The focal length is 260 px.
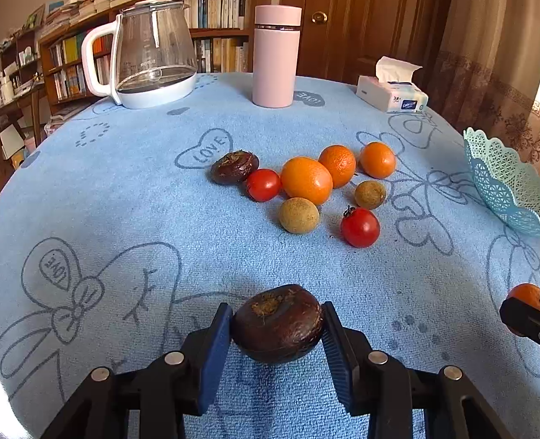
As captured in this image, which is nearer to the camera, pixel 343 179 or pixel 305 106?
pixel 343 179

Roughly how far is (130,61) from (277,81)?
24.6 centimetres

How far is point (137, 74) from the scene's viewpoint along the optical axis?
0.328 metres

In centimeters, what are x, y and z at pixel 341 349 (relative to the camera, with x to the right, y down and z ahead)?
(2.4, 4.4, 7.7)

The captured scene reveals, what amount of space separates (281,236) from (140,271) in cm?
10.4

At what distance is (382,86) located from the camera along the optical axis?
395mm

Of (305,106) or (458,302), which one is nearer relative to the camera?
(458,302)

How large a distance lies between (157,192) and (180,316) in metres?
0.121

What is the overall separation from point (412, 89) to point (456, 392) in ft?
1.737

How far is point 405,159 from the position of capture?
288 millimetres

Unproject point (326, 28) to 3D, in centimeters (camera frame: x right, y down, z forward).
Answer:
(26.9, -96.2, 100.5)

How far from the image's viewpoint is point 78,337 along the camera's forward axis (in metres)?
0.113

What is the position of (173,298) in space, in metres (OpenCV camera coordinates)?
(-0.059, 0.047, 0.144)

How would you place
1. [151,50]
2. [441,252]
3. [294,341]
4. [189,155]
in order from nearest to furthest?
1. [294,341]
2. [441,252]
3. [189,155]
4. [151,50]

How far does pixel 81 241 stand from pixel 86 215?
31mm

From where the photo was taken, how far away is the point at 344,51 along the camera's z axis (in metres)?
1.068

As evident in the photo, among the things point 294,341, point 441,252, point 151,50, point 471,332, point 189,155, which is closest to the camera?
point 294,341

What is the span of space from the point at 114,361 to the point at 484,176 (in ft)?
1.224

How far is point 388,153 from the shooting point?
239 mm

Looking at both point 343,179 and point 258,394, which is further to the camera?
point 343,179

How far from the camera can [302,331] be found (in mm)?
94

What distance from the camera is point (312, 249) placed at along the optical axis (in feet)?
0.594

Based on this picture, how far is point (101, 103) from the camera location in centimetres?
37.3
